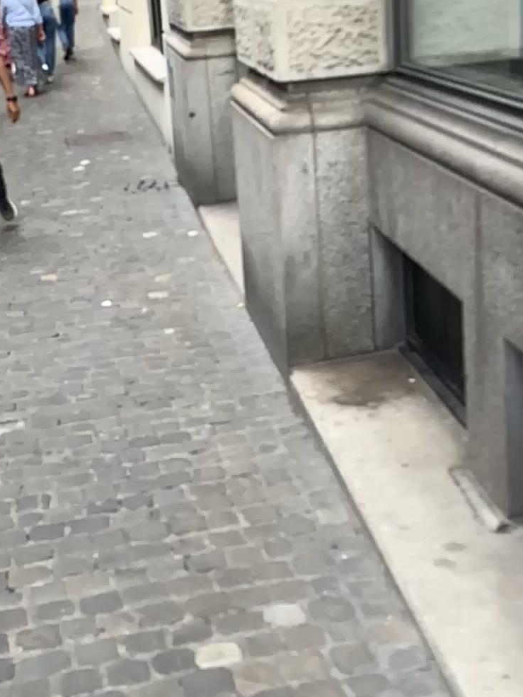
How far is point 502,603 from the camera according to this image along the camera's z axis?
8.21 ft

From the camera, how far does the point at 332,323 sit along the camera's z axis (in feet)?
12.9

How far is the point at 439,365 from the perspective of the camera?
11.9ft

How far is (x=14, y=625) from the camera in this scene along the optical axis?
265cm

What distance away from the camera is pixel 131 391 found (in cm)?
407

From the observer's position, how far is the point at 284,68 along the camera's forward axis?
3728mm

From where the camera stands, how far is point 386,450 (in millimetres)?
3315

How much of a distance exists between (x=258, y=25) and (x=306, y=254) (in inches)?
31.7

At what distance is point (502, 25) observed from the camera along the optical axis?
150 inches

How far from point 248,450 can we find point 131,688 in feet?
3.89

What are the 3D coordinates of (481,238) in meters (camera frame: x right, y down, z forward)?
(0.55, -0.28, 2.80)

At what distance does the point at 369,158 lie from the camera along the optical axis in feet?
12.2

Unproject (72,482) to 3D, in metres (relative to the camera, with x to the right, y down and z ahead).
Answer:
(-0.57, 0.40, 3.37)

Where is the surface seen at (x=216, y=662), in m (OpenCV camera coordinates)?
(-0.10, 0.67, 2.46)
